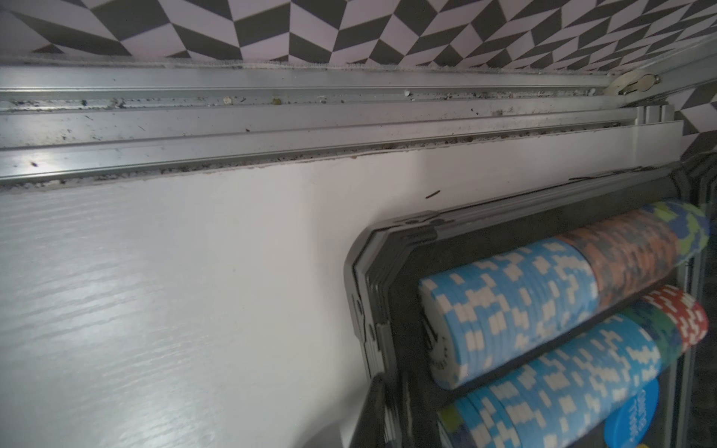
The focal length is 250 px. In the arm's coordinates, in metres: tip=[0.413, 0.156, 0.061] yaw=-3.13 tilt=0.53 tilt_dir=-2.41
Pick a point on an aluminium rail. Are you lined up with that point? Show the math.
Aluminium rail: pixel (272, 128)
Going straight down, the gripper lands at: (339, 327)
Error right in the image: about -0.025 m
Error up in the image: about 0.095 m
Image right, in the arm's axes = (cos(yaw), sin(yaw)) = (cos(-3.13), sin(-3.13)) = (-1.000, -0.012)
Image up, in the arm's axes = (-sin(yaw), cos(yaw)) = (0.012, -1.000)
Move = error right * image right + error up * image up = -0.025 * (-1.000, -0.012) + 0.095 * (0.012, -1.000) = (0.026, -0.095) m
New position = tip + move = (0.413, 0.156) + (0.026, -0.095) = (0.439, 0.061) m
Length of the move = sqrt(0.026^2 + (-0.095)^2) = 0.098 m
Lined up (within 0.02 m)? 0.098 >= 0.02, so no
